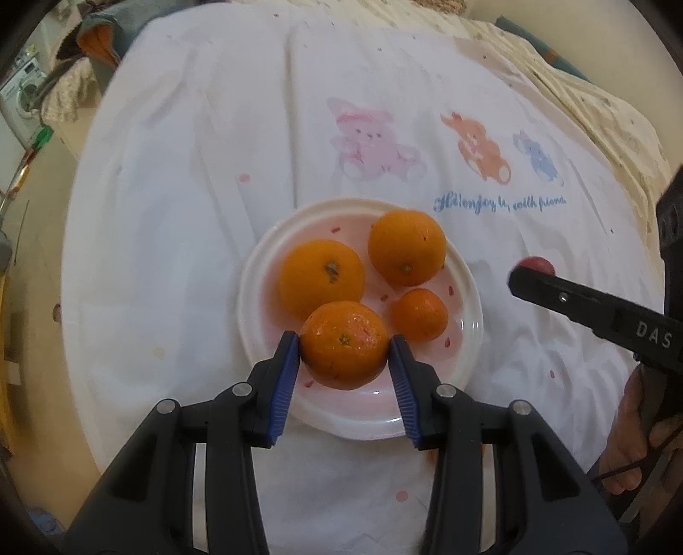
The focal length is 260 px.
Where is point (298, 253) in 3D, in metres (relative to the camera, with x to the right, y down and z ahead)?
(-0.029, -0.014, 0.171)

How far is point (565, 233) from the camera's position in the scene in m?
0.28

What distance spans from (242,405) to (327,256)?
11.4 centimetres

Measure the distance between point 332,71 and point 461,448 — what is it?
0.45 meters

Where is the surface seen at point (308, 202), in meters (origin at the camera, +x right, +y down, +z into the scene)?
(-0.031, -0.066, 0.234)

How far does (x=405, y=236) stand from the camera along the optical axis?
0.19 meters

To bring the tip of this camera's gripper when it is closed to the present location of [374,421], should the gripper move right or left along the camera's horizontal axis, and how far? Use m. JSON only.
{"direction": "right", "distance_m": 0.022}

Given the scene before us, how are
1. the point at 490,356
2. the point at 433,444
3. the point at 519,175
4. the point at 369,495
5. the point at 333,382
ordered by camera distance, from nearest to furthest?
the point at 433,444 < the point at 333,382 < the point at 369,495 < the point at 490,356 < the point at 519,175

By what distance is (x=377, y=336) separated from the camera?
112 mm

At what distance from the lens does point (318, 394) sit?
17.3cm

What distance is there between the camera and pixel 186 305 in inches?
6.74

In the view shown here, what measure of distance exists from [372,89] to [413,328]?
0.35 meters

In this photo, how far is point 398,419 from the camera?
0.16 metres

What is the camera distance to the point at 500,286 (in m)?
0.24

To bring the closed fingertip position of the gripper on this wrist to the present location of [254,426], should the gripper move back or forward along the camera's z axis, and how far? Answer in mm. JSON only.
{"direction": "back", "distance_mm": 67}

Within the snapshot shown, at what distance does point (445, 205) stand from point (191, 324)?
26.6 centimetres

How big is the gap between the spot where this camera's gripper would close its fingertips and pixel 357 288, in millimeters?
53

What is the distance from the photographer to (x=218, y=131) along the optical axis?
9.48 inches

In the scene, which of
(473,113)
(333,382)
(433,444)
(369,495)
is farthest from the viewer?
(473,113)

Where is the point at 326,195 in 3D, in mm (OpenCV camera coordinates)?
(-15, -75, 243)

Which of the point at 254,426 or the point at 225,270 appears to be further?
the point at 225,270

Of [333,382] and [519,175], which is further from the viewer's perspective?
[519,175]

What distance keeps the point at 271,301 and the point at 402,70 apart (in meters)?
0.46

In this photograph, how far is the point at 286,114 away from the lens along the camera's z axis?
269 mm

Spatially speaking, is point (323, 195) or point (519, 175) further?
point (519, 175)

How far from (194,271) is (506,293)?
0.29 meters

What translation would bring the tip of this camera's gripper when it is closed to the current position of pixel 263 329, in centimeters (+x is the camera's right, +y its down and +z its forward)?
(-5.6, 0.4, 4.6)
